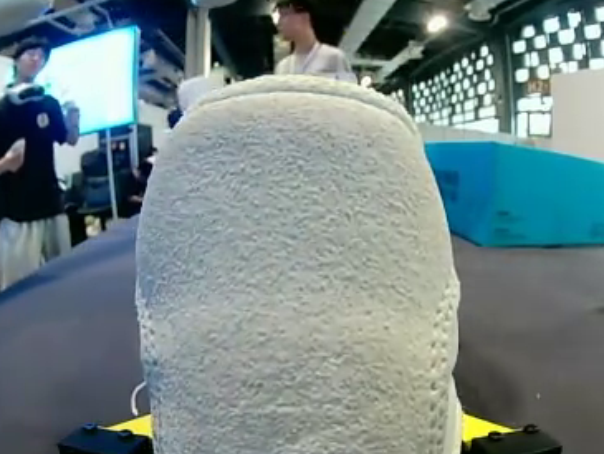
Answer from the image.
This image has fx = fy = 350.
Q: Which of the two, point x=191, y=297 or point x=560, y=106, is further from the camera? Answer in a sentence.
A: Point x=560, y=106 is the farther one.
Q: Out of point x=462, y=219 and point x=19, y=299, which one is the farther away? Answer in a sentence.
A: Point x=462, y=219 is further.
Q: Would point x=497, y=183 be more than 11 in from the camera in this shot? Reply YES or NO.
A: YES
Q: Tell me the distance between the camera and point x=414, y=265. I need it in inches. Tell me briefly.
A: Estimated at 2.4 in.
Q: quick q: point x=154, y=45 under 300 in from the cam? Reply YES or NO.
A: YES
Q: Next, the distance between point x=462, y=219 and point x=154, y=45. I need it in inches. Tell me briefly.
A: Roughly 236.4 in.
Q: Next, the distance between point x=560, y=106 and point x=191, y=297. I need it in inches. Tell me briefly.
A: Just about 239.0 in.
